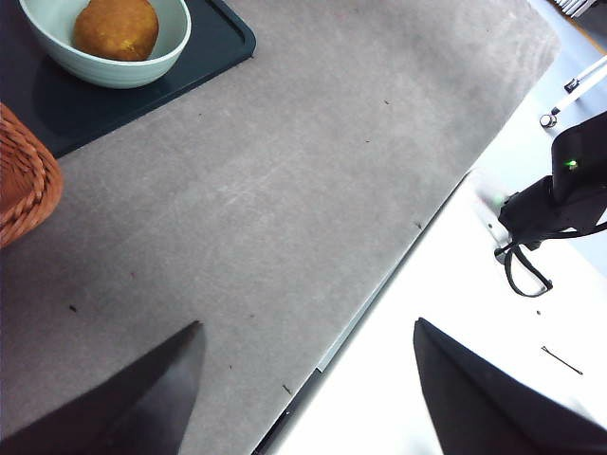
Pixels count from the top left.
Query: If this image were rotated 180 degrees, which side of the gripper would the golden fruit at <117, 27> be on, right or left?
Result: right
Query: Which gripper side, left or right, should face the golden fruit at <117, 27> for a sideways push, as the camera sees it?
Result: left
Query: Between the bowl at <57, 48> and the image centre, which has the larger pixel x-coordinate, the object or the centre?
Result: the centre
